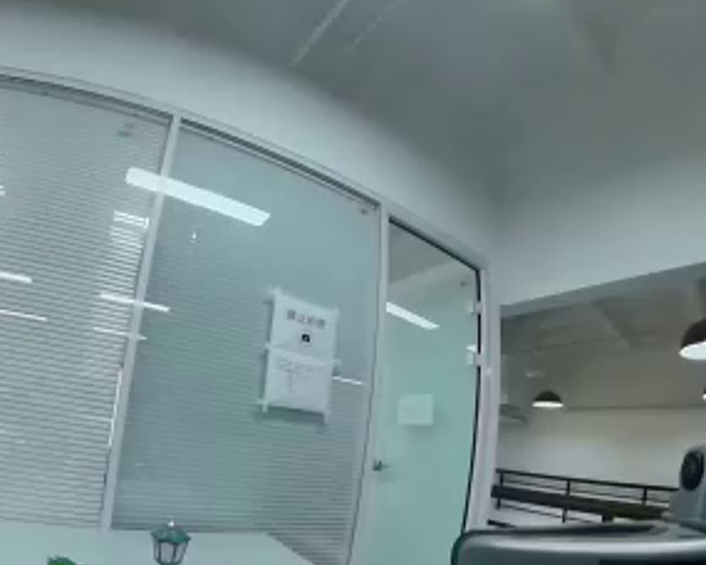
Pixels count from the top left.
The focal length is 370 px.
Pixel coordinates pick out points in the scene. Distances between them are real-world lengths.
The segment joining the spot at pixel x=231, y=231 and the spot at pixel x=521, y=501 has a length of 2.2 m.
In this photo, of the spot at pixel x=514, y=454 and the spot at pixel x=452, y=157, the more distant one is the spot at pixel x=514, y=454.
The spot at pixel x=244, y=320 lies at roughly 1.4 m from the camera.
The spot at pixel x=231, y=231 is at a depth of 1.5 m.
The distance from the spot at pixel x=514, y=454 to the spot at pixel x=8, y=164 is 4.6 m.
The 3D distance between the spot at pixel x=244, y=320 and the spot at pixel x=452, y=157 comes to 2.1 m.
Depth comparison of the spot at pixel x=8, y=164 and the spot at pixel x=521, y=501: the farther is the spot at pixel x=521, y=501.
